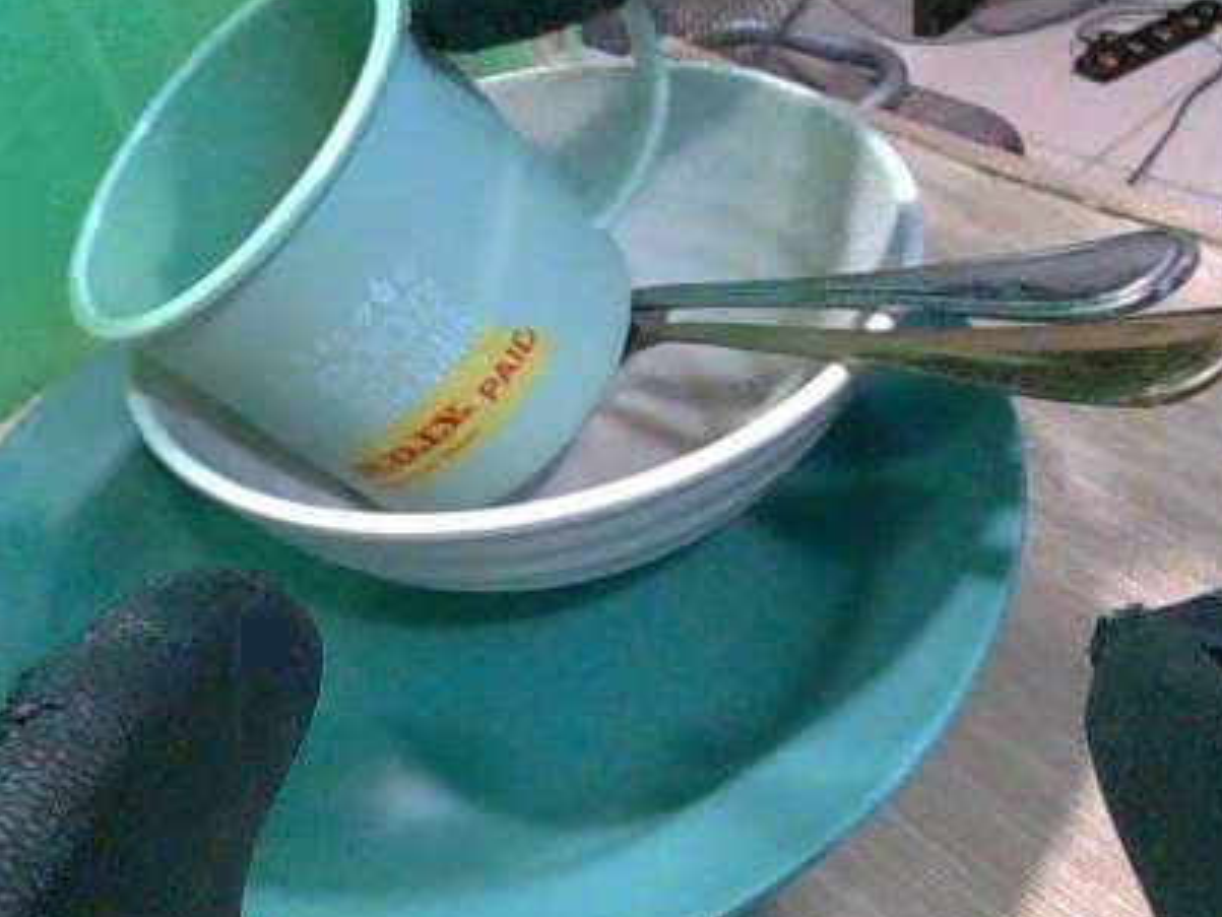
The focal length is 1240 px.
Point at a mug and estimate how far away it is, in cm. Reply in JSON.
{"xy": [327, 239], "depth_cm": 18.6}
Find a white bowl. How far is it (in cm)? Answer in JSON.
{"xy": [775, 184], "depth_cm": 25.8}
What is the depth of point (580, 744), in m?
0.220
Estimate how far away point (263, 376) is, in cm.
19.9
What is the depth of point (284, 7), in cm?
22.0
